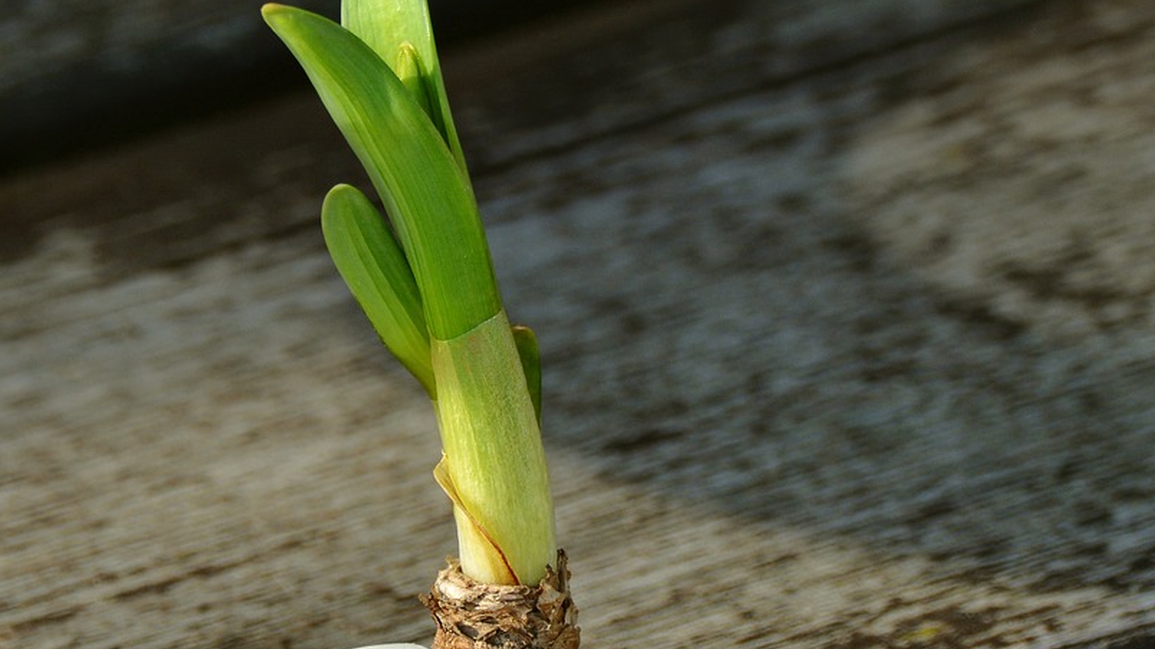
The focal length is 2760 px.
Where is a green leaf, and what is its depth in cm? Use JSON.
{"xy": [402, 169], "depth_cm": 28.2}
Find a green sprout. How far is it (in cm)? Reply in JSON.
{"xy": [426, 248], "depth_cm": 28.7}
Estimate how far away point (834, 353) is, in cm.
41.0
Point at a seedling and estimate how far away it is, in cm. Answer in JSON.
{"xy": [471, 596], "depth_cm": 30.4}
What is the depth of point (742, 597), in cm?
36.5
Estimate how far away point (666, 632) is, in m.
0.36
